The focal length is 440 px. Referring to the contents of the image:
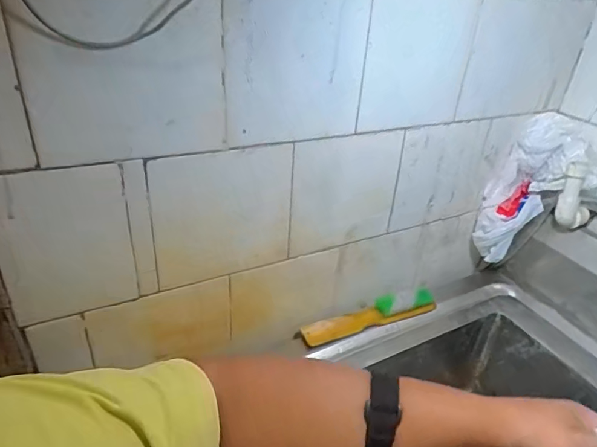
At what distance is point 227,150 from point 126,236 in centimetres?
12.6

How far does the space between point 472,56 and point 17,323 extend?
1.839ft

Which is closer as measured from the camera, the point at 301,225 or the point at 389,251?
the point at 301,225

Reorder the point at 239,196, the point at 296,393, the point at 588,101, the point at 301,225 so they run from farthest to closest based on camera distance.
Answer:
the point at 588,101 → the point at 301,225 → the point at 239,196 → the point at 296,393

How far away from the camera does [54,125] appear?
14.28 inches

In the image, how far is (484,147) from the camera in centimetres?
61.1

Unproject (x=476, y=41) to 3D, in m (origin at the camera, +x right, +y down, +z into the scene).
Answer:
(0.211, -0.216, 0.511)

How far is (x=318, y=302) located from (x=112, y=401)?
0.347 meters

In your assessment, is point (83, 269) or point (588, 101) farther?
point (588, 101)

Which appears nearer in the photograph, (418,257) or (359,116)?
(359,116)

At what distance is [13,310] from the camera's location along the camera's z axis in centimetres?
41.5

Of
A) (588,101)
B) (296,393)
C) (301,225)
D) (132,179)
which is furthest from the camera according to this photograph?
(588,101)

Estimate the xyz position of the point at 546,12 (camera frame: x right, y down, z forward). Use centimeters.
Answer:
(31.6, -27.0, 54.5)

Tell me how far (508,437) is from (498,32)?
0.452m

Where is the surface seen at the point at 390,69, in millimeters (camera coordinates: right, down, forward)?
(100, -168, 474)

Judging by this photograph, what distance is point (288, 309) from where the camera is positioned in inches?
22.55

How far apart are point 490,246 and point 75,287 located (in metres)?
0.555

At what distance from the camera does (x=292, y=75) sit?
1.415ft

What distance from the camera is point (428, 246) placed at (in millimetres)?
659

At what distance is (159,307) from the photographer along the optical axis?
48.6cm

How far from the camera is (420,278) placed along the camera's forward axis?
676mm

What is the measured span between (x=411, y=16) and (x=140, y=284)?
396mm

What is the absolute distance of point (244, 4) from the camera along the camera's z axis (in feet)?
1.236
